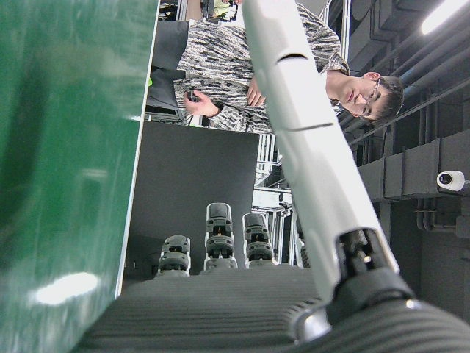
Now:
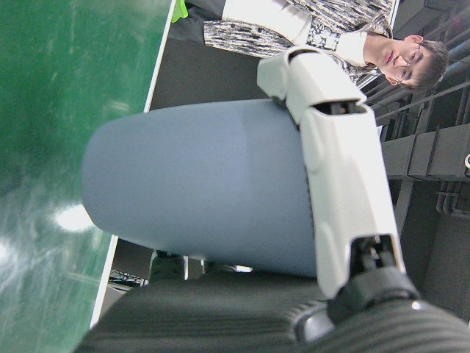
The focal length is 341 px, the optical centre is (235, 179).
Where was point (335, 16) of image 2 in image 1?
hidden
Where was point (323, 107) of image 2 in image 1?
moved
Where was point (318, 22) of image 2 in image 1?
hidden
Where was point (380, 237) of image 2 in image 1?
on the gripper
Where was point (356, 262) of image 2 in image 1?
on the gripper
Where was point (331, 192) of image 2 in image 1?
moved
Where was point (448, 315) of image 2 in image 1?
on the gripper
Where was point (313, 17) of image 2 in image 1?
hidden
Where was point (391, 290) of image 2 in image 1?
on the gripper
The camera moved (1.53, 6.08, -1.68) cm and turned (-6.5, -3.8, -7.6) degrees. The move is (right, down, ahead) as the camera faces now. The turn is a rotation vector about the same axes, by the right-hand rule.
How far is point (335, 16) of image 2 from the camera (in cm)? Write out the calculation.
In image 1: hidden, so can't triangulate
Depth ≈ 141.7 cm
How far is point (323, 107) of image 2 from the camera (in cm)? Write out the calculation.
In image 1: it moved, so can't triangulate
Depth ≈ 8.4 cm
